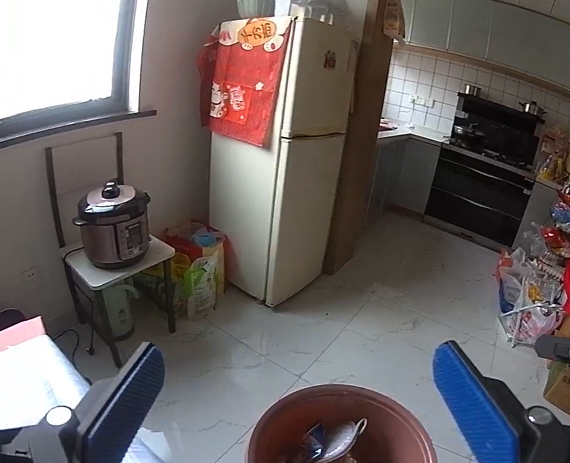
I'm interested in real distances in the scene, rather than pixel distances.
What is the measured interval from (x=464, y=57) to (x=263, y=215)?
258.5cm

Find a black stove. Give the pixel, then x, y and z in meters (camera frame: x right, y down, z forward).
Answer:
(486, 186), at (1.744, -0.415, 2.550)

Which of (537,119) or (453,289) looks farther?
(537,119)

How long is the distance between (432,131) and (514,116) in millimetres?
886

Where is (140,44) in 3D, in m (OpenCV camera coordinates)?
(-0.642, -0.829, 1.228)

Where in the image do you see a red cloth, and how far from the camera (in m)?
(245,85), 1.352 m

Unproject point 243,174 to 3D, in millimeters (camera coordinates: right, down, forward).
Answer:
(-186, -259, 1508)

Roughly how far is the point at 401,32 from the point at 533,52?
1.818 m

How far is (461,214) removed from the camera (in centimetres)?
276.5

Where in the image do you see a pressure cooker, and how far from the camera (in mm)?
[113, 227], 1037 mm

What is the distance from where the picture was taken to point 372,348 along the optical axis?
149.5 centimetres

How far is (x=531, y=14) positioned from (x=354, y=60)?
225.1cm

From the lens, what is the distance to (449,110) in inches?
118.91

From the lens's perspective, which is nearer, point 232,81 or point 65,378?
point 65,378

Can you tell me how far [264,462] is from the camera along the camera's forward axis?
37.6 cm

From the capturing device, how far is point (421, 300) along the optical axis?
1879 millimetres

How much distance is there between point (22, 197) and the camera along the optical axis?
3.332ft

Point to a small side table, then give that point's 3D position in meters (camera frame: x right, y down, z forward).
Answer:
(160, 252), at (-0.490, 0.078, 1.266)

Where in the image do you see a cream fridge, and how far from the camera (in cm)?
[300,164], 143.5 cm

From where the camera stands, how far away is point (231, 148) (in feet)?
4.939

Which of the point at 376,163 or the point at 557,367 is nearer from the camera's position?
the point at 557,367

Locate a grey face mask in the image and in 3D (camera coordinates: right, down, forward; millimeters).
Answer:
[341,441], at (80, 305, 419)

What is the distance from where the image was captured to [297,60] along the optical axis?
3.863ft
